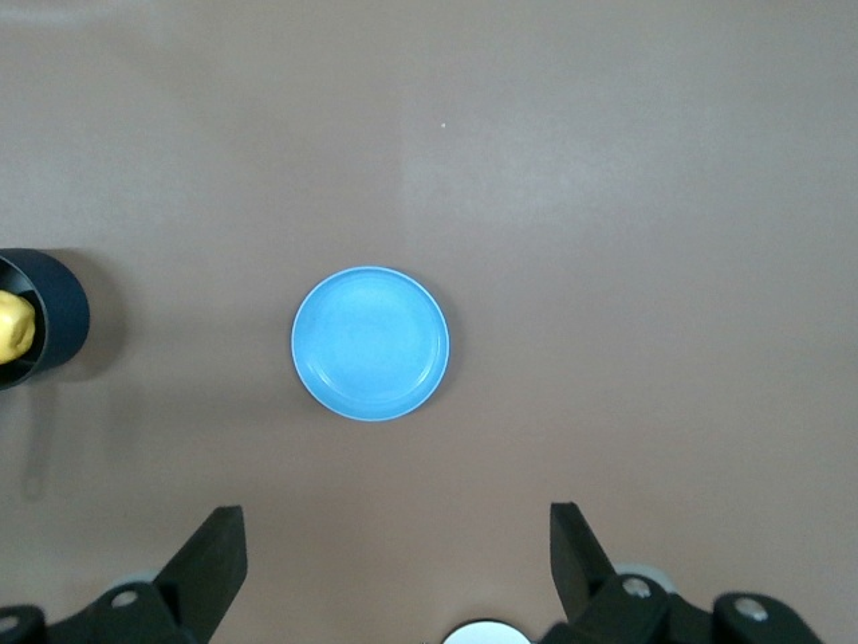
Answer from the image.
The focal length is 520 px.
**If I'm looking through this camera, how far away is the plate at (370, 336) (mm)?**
Maybe 668 mm.

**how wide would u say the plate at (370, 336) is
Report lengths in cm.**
I'd say 19.7 cm.

